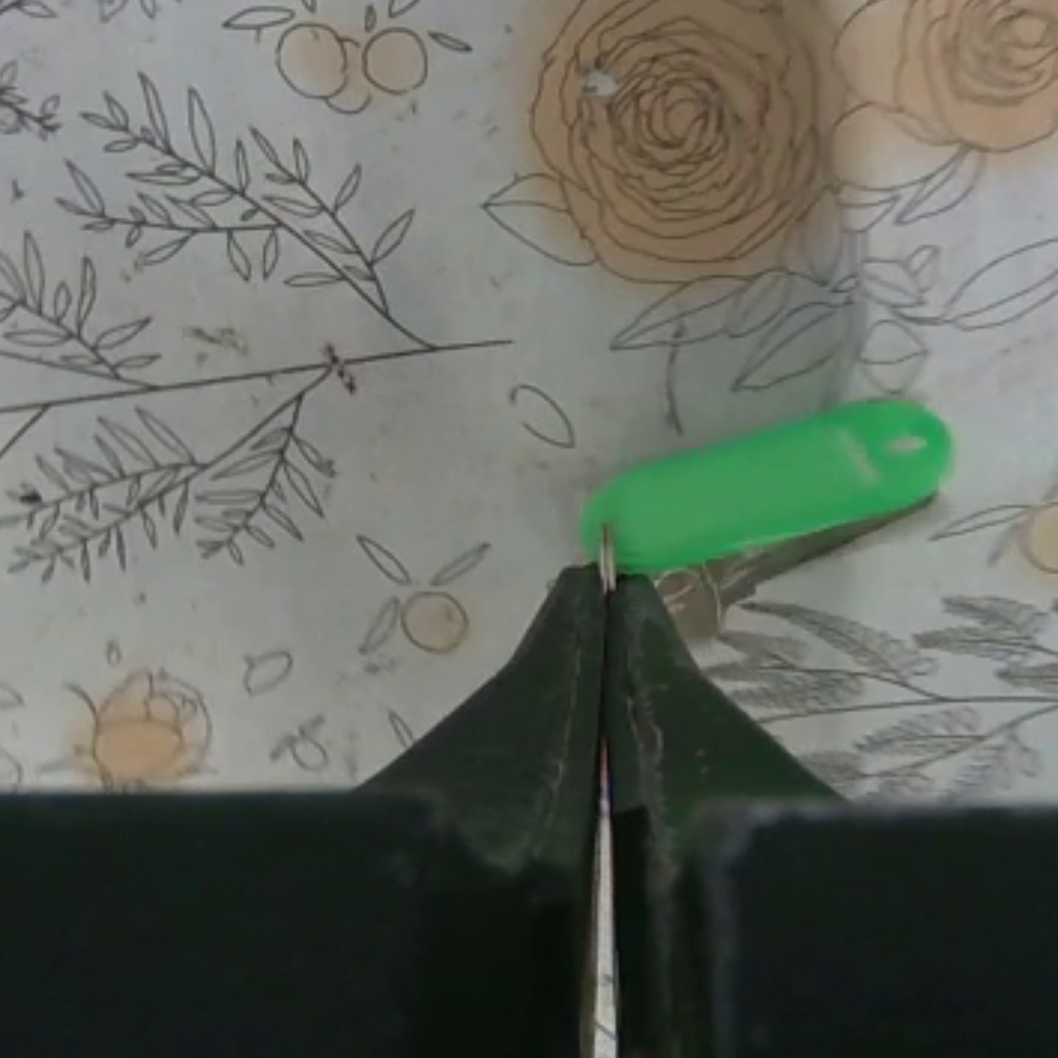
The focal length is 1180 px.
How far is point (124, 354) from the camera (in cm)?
15.6
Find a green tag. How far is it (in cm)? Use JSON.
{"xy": [859, 461], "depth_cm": 15.2}
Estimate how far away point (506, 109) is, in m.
0.149
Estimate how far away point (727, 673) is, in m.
0.167
